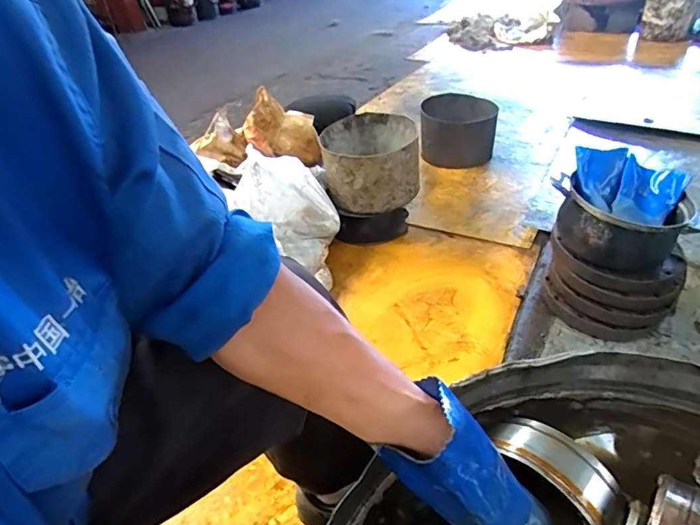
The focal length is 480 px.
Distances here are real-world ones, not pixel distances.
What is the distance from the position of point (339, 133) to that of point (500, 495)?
1.253 metres

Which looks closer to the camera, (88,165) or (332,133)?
(88,165)

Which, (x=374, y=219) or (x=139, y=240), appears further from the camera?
(x=374, y=219)

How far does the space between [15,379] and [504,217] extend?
1416mm

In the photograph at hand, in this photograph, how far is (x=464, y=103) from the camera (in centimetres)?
175.1

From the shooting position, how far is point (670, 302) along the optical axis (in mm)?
999

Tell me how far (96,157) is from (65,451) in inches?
6.28

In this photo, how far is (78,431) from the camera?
251mm

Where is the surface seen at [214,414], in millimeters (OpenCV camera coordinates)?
(-126, 142, 443)

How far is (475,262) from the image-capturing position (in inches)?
52.62

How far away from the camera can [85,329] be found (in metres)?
0.276

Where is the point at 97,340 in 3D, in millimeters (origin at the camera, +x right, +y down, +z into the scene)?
(-151, 47, 284)

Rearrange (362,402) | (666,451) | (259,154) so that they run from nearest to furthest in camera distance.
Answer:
(362,402)
(666,451)
(259,154)

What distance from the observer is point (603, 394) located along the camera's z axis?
0.534 meters

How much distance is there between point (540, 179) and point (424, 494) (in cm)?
150.8

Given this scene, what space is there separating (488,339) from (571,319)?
183mm

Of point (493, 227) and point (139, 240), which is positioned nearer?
point (139, 240)

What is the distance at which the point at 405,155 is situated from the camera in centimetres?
131.2

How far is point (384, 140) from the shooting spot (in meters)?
1.464

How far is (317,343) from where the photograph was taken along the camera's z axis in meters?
0.381

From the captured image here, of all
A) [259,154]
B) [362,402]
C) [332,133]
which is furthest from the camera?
[332,133]

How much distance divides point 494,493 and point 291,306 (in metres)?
0.213

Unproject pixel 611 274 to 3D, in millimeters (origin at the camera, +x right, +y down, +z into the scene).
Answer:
(531, 25, 968)
